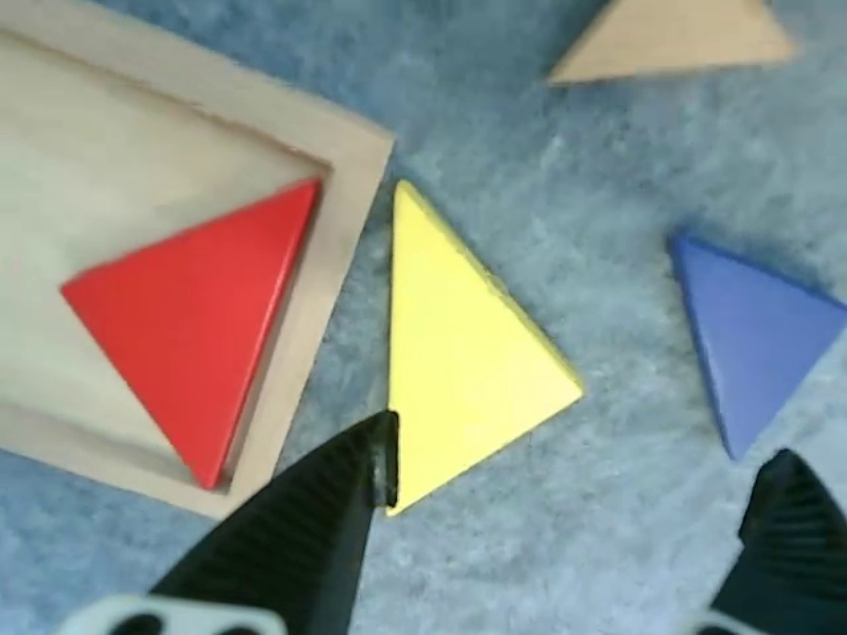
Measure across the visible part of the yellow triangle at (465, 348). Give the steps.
True size ≈ 4.1 cm
Edges: (389, 348), (555, 348)
Size in the image = 555 - 389 = 166 px
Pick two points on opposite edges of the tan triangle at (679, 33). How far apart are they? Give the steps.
True size ≈ 3.9 cm
Edges: (574, 43), (782, 25)
Size in the image = √((782 - 574)² + (43 - 25)²) = 209 px
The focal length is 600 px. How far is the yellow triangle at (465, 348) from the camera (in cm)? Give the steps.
Depth = focal length · true size / size in the image = 600 · 4.1 / 166 = 14.8 cm
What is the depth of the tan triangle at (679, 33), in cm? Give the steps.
Depth = focal length · true size / size in the image = 600 · 3.9 / 209 = 11.2 cm
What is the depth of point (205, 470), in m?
0.166
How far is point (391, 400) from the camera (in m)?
0.156
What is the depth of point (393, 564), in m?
0.192
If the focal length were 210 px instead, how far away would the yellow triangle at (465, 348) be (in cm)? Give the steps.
Depth = focal length · true size / size in the image = 210 · 4.1 / 166 = 5.2 cm
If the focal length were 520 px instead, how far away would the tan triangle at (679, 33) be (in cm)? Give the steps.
Depth = focal length · true size / size in the image = 520 · 3.9 / 209 = 9.7 cm
